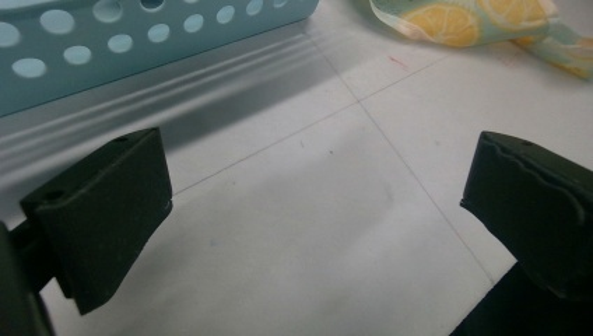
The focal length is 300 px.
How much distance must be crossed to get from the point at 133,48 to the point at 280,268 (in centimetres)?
10.6

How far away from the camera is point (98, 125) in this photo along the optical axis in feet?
0.410

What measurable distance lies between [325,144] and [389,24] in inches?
3.83

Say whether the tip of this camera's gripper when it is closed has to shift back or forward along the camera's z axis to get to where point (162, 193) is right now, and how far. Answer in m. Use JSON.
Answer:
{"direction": "back", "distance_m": 0.027}

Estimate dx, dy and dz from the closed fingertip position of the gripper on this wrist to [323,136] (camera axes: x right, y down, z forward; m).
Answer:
(0.009, -0.011, 0.041)

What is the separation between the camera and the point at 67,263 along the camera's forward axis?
55 mm

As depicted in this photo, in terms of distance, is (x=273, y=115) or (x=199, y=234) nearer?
(x=199, y=234)

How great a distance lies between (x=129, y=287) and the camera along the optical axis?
0.106m

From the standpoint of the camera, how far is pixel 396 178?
0.149m

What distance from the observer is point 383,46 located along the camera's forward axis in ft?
0.597

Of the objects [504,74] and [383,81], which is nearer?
[383,81]

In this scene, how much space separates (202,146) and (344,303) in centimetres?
8.8

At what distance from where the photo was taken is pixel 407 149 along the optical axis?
0.515ft

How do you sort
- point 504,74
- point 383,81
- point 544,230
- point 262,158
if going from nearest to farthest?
point 544,230, point 262,158, point 383,81, point 504,74

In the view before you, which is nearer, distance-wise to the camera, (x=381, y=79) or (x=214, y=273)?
(x=214, y=273)

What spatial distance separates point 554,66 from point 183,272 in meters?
0.272

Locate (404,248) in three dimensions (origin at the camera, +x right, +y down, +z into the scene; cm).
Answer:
(4.9, 3.6, 13.6)

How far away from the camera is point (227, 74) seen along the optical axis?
149 mm

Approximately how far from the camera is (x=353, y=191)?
0.462 ft

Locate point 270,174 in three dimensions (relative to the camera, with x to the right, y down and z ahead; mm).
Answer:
(-11, 3, 135)

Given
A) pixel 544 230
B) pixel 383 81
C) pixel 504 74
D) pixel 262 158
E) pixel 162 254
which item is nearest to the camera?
pixel 544 230

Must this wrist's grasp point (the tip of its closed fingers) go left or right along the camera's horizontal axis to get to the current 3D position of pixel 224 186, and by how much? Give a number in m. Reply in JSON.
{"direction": "left", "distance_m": 0.035}

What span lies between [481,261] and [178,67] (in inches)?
6.71

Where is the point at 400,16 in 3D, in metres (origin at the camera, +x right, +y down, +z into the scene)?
(0.065, -0.095, 0.189)

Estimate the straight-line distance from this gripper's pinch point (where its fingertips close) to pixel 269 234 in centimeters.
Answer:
3.9

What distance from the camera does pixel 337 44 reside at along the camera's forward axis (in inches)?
6.84

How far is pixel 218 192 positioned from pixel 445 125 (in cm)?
12.8
